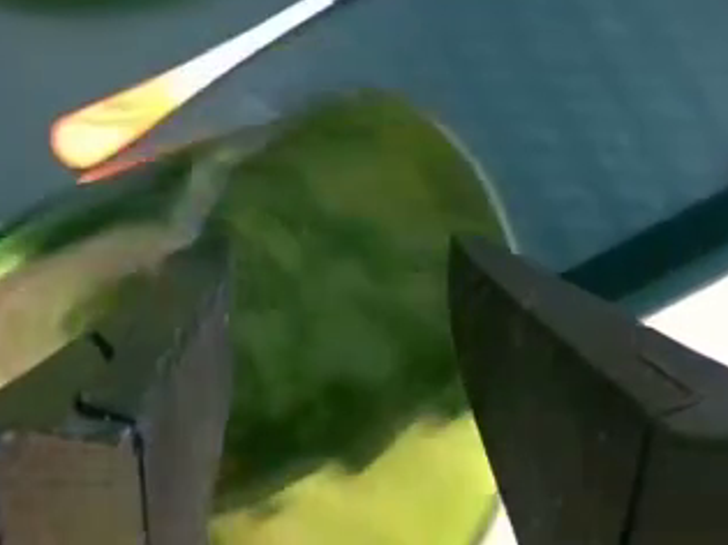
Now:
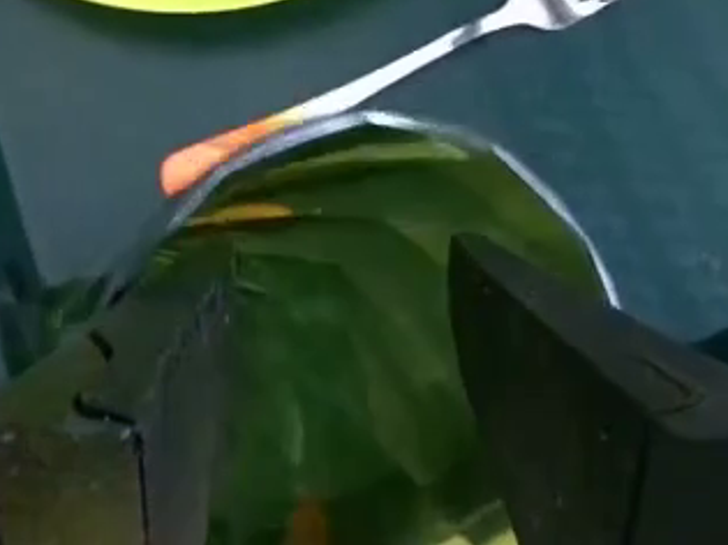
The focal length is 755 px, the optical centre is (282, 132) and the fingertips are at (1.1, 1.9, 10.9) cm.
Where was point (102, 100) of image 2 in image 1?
out of view
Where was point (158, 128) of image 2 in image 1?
[49, 92]
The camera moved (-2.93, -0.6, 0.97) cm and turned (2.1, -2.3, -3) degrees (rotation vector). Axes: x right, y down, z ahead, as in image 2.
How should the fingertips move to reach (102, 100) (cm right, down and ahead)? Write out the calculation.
Match in image 1: out of view, so can't triangulate
Depth by eye ≈ 27.6 cm
Right of the camera = (x - centre x) · depth / focal length = (102 - 282) · 27.6 / 755 = -6.6 cm
Down from the camera = (y - centre y) · depth / focal length = (100 - 132) · 27.6 / 755 = -1.2 cm
From the fingertips = (right, down, depth) - fingertips = (-6.6, -1.2, 27.6) - (1.1, 1.9, 10.9) = (-7.7, -3.1, 16.7) cm
Is that point where the fingertips would close? no
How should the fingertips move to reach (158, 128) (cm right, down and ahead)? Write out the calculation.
Match in image 1: (49, 92)
Lens distortion: small
With the camera's turn undone = (49, 92) rotated by (-2.1, 2.3, 3) degrees = (84, 109)
Shift in x = 84 - 158 = -74 px
Pixels from centre = 84 - 282 = -198 px
Depth = (focal length · move right - pixels from centre · move ahead) / shift = (755 · (-2.93) - (-198) · 0.97) / (-74) = (-2212.15 - (-192.06)) / (-74) = -2020.09 / (-74) = 27.3 cm
Right of the camera = (x - centre x) · depth / focal length = (158 - 282) · 27.3 / 755 = -4.5 cm
Down from the camera = (y - centre y) · depth / focal length = (128 - 132) · 27.3 / 755 = -0.1 cm
From the fingertips = (right, down, depth) - fingertips = (-4.5, -0.1, 27.3) - (1.1, 1.9, 10.9) = (-5.6, -2.0, 16.4) cm
Is that point where the fingertips would close? no
